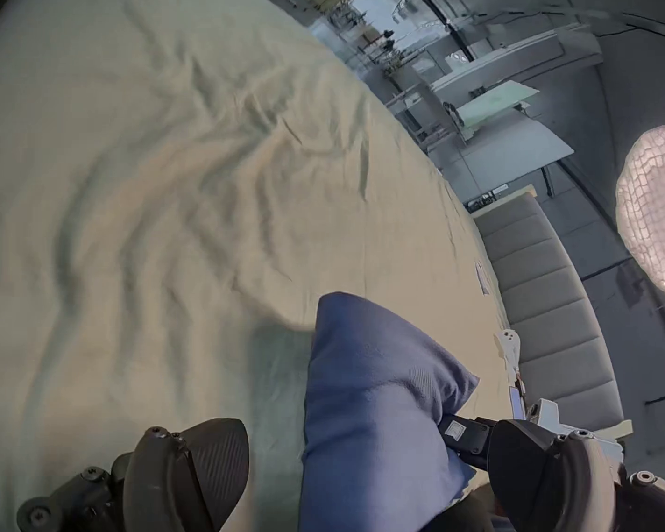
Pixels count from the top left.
camera to the spot at x=297, y=177 distance pls
Approx. 26.0 cm
checking depth order, the spot at x=573, y=397 or the spot at x=454, y=122 nearer the camera?
The spot at x=573, y=397
Is the spot at x=428, y=119 farther from the camera than the spot at x=478, y=281, or is it the other way around?
The spot at x=428, y=119
how far away is the spot at x=467, y=255 from the camera in this shot
Approx. 73.9 cm
Report the depth value at the spot at x=555, y=386.
Approx. 61.9 cm
